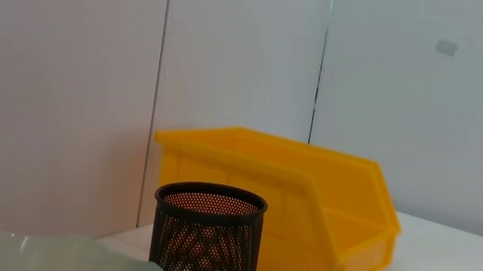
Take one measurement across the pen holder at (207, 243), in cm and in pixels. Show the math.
True span: about 7.6 cm
Edges: (151, 245), (258, 257)
Span in the image = sqrt((258 - 151)^2 + (257 - 245)^2) = 108 px
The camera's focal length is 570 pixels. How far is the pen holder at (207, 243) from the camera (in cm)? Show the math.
Depth = focal length * true span / span in the image = 570 * 7.6 / 108 = 40.1 cm
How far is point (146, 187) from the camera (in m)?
0.633
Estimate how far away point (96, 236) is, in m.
0.584
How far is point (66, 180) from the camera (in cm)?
53.2
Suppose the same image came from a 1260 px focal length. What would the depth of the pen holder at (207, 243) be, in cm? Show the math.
Depth = focal length * true span / span in the image = 1260 * 7.6 / 108 = 88.7 cm
